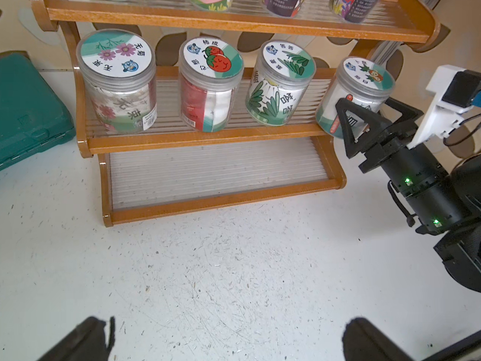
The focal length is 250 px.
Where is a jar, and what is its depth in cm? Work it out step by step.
Pixel: (115, 55)
Edge pixels: (85, 88), (155, 74)
Size in pixels = √((155 − 85)² + (88 − 74)²) = 71 px
Physical size ≈ 8.0 cm
Distance = focal length × physical size ÷ size in pixels = 250 × 8.0 ÷ 71 = 28.2 cm
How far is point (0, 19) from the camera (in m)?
0.473
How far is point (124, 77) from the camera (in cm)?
27.2
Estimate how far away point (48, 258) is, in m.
0.392
